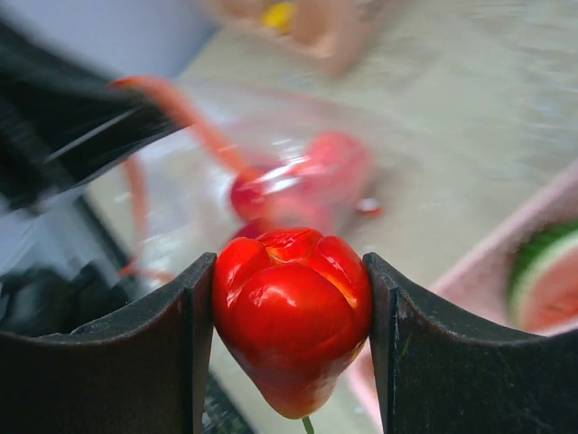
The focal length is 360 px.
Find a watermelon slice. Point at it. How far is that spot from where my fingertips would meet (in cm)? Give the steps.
Where the fingertips would meet: pixel (292, 259), depth ≈ 15.0 cm
Watermelon slice: pixel (543, 293), depth ≈ 28.4 cm
Forward = object depth - fingertip depth = 28.4 - 15.0 = 13.4 cm
Right of the fingertips ≈ 20.2 cm
Down from the fingertips ≈ 4.2 cm
Total distance = sqrt(forward^2 + right^2 + down^2) = sqrt(13.4^2 + 20.2^2 + 4.2^2) = 24.6 cm
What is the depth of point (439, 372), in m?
0.064
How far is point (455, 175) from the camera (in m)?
0.382
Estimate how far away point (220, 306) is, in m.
0.116
